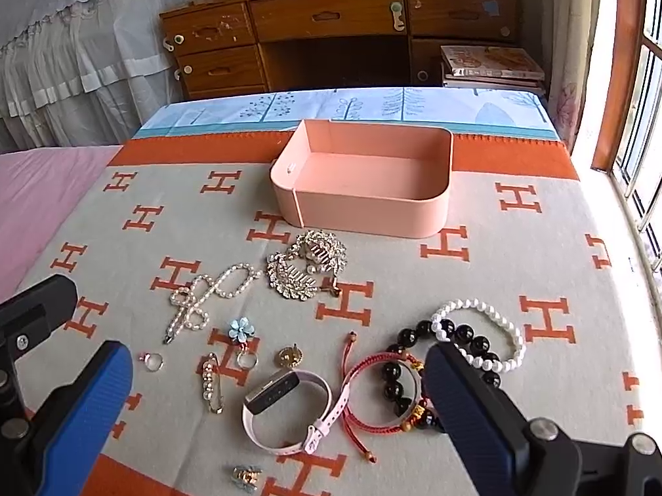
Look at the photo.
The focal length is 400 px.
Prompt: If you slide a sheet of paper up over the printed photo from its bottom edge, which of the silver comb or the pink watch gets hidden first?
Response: the pink watch

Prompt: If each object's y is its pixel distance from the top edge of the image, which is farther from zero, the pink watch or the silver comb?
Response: the pink watch

